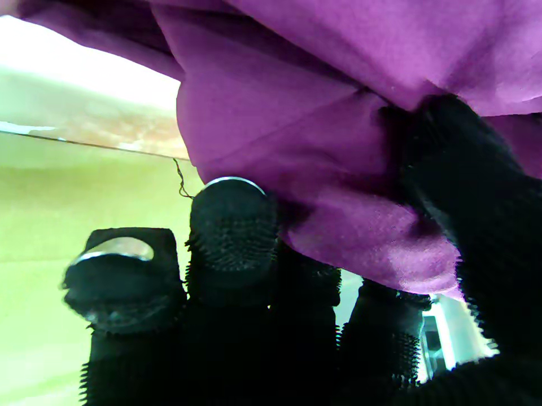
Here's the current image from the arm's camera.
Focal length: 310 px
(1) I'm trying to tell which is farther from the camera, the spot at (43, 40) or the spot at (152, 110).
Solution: The spot at (152, 110) lies farther out.
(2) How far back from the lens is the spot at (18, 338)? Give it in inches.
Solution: Approximately 4.9 inches.
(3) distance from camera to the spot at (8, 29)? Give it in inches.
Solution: Its depth is about 3.5 inches.
